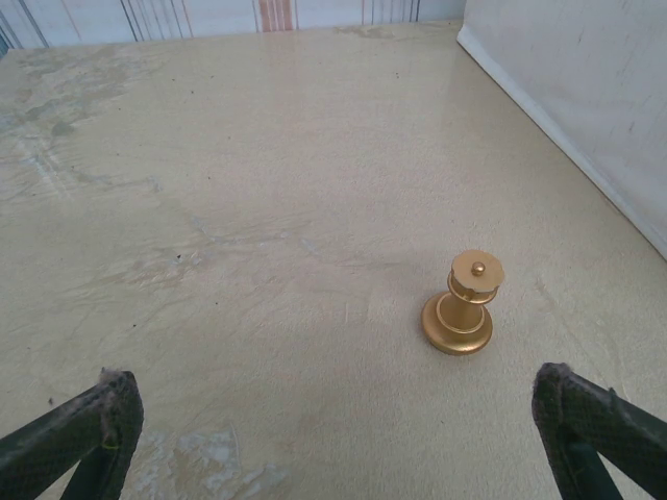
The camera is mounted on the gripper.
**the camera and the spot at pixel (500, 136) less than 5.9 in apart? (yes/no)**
No

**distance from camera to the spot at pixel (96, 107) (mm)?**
It's 301 mm away.

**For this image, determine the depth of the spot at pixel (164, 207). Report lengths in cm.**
Somewhere near 23.1 cm.

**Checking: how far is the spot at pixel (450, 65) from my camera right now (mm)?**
About 321 mm.

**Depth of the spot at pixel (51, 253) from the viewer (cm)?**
Somewhere near 21.3 cm.

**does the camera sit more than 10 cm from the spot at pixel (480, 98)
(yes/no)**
Yes

